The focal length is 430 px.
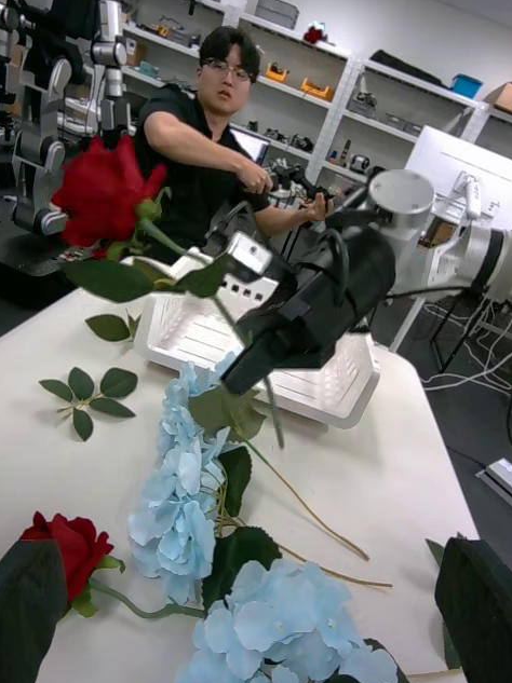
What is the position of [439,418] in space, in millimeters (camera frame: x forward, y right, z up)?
(2401, 1039, -437)

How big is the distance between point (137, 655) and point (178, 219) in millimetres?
1308

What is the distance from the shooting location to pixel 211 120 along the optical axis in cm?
129.7

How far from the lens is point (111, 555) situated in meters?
0.39

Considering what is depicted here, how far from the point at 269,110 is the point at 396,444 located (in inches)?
207.66

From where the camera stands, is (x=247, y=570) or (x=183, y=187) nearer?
(x=247, y=570)

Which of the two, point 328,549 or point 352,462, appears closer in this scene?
point 328,549

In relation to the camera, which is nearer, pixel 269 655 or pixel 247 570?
pixel 269 655

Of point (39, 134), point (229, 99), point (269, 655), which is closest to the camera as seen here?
point (269, 655)

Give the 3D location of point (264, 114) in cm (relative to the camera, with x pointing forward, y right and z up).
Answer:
(510.2, 9.7, 274.9)

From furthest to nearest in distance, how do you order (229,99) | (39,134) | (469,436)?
(469,436) > (39,134) > (229,99)

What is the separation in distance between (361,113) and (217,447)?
212.97 inches

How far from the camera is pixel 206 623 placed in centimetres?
32.3

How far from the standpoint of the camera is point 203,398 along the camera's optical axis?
41.4cm

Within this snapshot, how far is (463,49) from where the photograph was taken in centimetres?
456.4

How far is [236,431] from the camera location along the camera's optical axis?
0.44m

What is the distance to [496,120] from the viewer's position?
4.69 m

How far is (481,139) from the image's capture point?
15.756 ft

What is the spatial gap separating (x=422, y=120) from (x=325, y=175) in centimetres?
124.9

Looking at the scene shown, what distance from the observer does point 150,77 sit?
486.0cm

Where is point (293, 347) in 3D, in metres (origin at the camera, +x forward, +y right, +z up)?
(0.371, 0.032, -0.006)

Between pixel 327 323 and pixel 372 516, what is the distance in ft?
1.03

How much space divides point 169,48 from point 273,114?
4.503 feet
